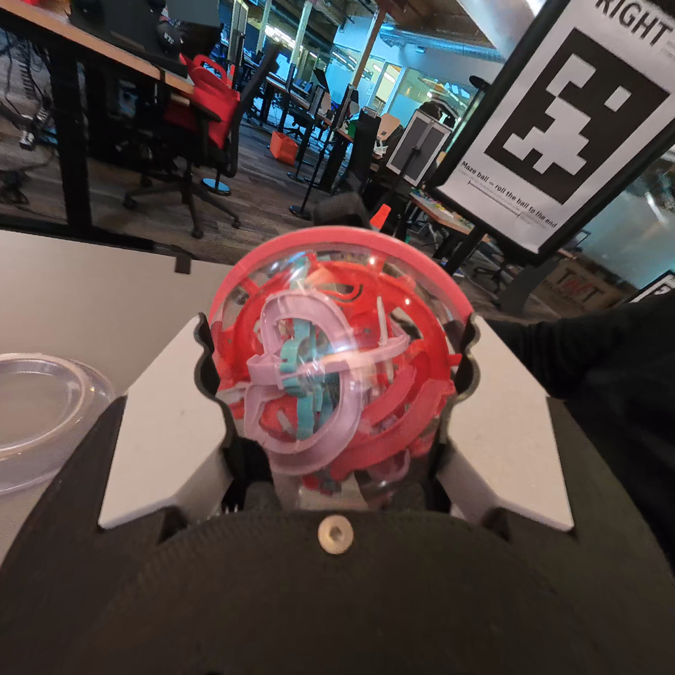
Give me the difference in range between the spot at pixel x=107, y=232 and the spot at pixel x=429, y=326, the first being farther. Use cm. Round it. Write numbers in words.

One hundred twenty-five centimetres

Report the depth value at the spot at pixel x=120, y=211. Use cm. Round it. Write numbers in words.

One hundred sixty centimetres

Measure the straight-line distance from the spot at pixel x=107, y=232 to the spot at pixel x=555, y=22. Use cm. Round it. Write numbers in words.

One hundred seventy-four centimetres

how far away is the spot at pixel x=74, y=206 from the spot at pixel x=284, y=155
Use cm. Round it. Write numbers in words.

Three hundred sixty-one centimetres

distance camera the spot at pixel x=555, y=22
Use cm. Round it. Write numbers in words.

Thirty-six centimetres

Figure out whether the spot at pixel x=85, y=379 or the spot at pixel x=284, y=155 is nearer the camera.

The spot at pixel x=85, y=379

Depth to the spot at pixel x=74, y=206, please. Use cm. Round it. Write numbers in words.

One hundred twenty-three centimetres

